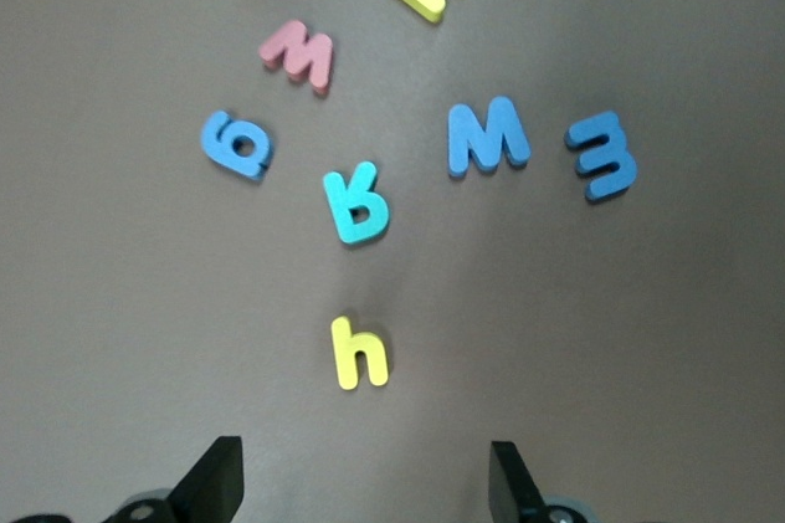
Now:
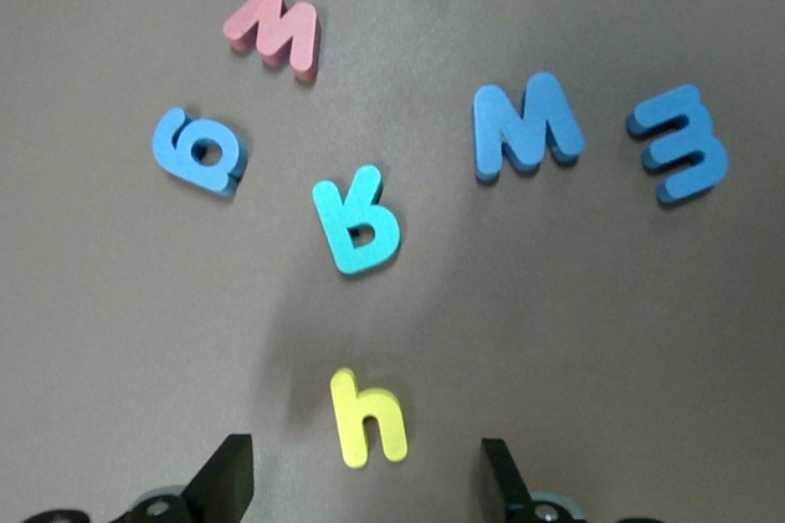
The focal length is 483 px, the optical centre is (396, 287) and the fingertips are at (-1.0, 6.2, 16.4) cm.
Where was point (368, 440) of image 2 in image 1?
[358, 370]
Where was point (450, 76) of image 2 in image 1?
[432, 95]
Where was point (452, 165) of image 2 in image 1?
[431, 164]
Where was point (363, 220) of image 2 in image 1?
[361, 203]
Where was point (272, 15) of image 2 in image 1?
[297, 42]
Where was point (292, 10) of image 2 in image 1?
[313, 39]
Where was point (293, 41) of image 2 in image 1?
[313, 63]
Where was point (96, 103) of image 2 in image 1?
[157, 104]
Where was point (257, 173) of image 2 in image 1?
[281, 164]
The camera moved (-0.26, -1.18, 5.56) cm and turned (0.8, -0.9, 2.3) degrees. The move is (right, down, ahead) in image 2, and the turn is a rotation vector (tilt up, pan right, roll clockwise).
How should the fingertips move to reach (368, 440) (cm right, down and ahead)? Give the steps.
Same point in image 1: (358, 370)
Lens distortion: small
Without the rotation = (358, 370) rotated by (-0.8, 0.9, -2.3) degrees = (369, 378)
Shift in y = 378 - 440 = -62 px
Pixels from centre = 378 - 287 = 91 px
Depth = (focal length * move down - pixels from centre * move ahead) / shift = (483 * (-1.18) - 91 * 5.56) / (-62) = (-569.94 - 505.96) / (-62) = -1075.9 / (-62) = 17.4 cm
Right of the camera = (x - centre x) * depth / focal length = (368 - 396) * 17.4 / 483 = -1.0 cm
Down from the camera = (y - centre y) * depth / focal length = (440 - 287) * 17.4 / 483 = 5.5 cm
Offset = (right, down, depth) - fingertips = (-1.0, 5.5, 17.4) - (-1.0, 6.2, 16.4) = (0.0, -0.7, 1.0) cm
Between the fingers? maybe
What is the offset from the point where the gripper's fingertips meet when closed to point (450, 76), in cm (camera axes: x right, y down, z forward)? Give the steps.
Same point in image 1: (432, 95)
Lens distortion: small
Without the rotation = (432, 95) rotated by (-0.8, 0.9, -2.3) degrees = (432, 101)
Shift in y = 101 - 76 = 25 px
Pixels from centre = 101 - 287 = -186 px
Depth = (focal length * move down - pixels from centre * move ahead) / shift = (483 * (-1.18) - (-186) * 5.56) / 25 = (-569.94 - (-1034.16)) / 25 = 464.22 / 25 = 18.6 cm
Right of the camera = (x - centre x) * depth / focal length = (450 - 396) * 18.6 / 483 = 2.1 cm
Down from the camera = (y - centre y) * depth / focal length = (76 - 287) * 18.6 / 483 = -8.1 cm
Offset = (right, down, depth) - fingertips = (2.1, -8.1, 18.6) - (-1.0, 6.2, 16.4) = (3.1, -14.3, 2.2) cm
Between the fingers? no
